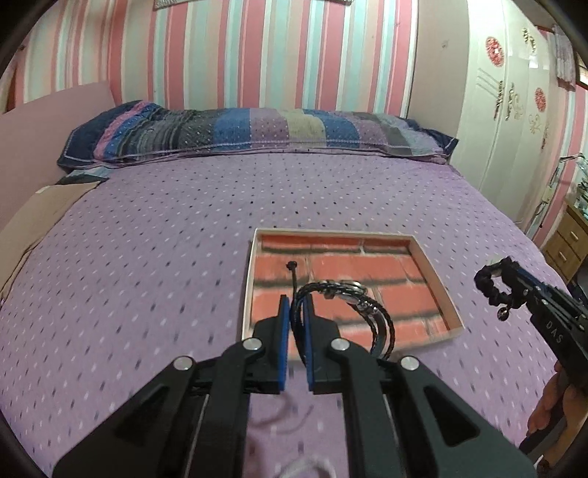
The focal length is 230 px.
Distance of the striped pillow at 257,128 from camera < 400 mm?
=> No.
The surface at 291,86 is how far from the camera? Answer in a sentence.
=> The camera depth at the surface at 291,86 is 1260 mm.
how far away is the purple dotted bedspread at 146,239 from the camera in this shot
Answer in a sentence.
=> The purple dotted bedspread at 146,239 lies at roughly 426 mm from the camera.
Does the surface at 322,378 lie farther from the camera than the tray at 247,293?
=> No.
Is the surface at 160,213 more distant from the camera than 370 mm?
=> Yes.
How distant is the surface at 235,335 from the surface at 225,51? Answer in a sentence.
=> In the real scene, the surface at 225,51 and the surface at 235,335 are separated by 1606 mm, point to point.
